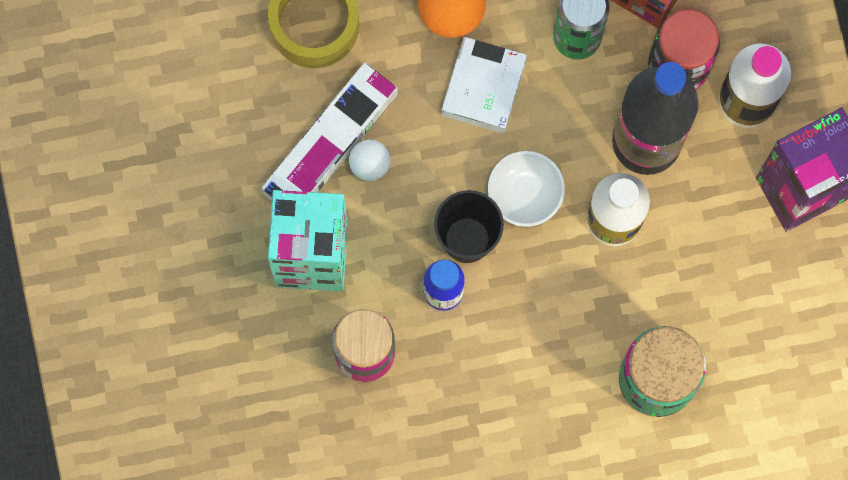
<question>Estimate depth: the cup at (x=468, y=225). [feet] Roughly is fine.</question>
<answer>10 feet</answer>
<question>Estimate depth: the bottle at (x=655, y=119). [feet] Roughly is fine.</question>
<answer>10 feet</answer>
<question>Estimate depth: the spot at (x=494, y=48). [feet] Roughly is fine.</question>
<answer>11 feet</answer>
